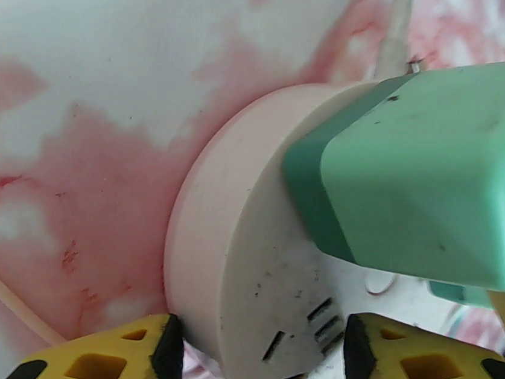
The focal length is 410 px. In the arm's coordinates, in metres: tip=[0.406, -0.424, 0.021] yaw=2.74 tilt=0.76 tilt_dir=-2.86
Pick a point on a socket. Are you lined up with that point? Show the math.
Socket: at (260, 302)
Where the gripper would land if it went straight down: (239, 318)
Error right in the picture ≈ -0.005 m (measured parallel to the ground, though from here the point appears right of the landing spot)
Error up in the picture ≈ 0.011 m
Picture right, in the arm's axes = (cos(yaw), sin(yaw)) = (cos(2.74), sin(2.74)) = (-0.920, 0.391)
Picture up, in the arm's axes = (-sin(yaw), cos(yaw)) = (-0.391, -0.920)
Move = error right × picture right + error up × picture up = -0.005 × (-0.920, 0.391) + 0.011 × (-0.391, -0.920) = (0.000, -0.012) m
Goal = tip + move = (0.406, -0.424) + (0.000, -0.012) = (0.406, -0.436) m
Length of the move = √(0.000² + (-0.012)²) = 0.012 m
Lined up (within 0.02 m)? 0.012 < 0.02, so yes
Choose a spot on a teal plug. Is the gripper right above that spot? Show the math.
Teal plug: at (437, 177)
Where the gripper would land if it went straight down: (239, 318)
Error right in the picture ≈ -0.004 m
Error up in the picture ≈ 0.040 m
Picture right, in the arm's axes = (cos(yaw), sin(yaw)) = (cos(2.74), sin(2.74)) = (-0.920, 0.391)
Picture up, in the arm's axes = (-sin(yaw), cos(yaw)) = (-0.391, -0.920)
Move = error right × picture right + error up × picture up = -0.004 × (-0.920, 0.391) + 0.040 × (-0.391, -0.920) = (-0.012, -0.038) m
Goal = tip + move = (0.406, -0.424) + (-0.012, -0.038) = (0.394, -0.462) m
Length of the move = √((-0.012)² + (-0.038)²) = 0.040 m
Lined up (within 0.02 m)? 0.040 ≥ 0.02, so no
